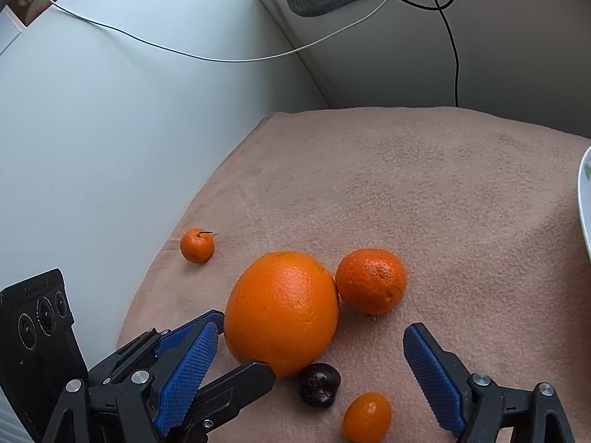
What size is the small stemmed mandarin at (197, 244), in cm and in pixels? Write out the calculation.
Real size ≈ 3.8 cm
Endpoints: (197, 227), (197, 264)
Size in pixels = 264 - 227 = 37 px
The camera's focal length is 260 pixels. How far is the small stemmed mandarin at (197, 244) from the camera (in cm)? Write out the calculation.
Depth = focal length · real size / size in pixels = 260 · 3.8 / 37 = 26.7 cm
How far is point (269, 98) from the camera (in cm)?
36.6
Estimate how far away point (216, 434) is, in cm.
15.3
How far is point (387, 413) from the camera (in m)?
0.107
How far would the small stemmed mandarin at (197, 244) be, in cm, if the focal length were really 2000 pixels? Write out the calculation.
Depth = focal length · real size / size in pixels = 2000 · 3.8 / 37 = 205.4 cm
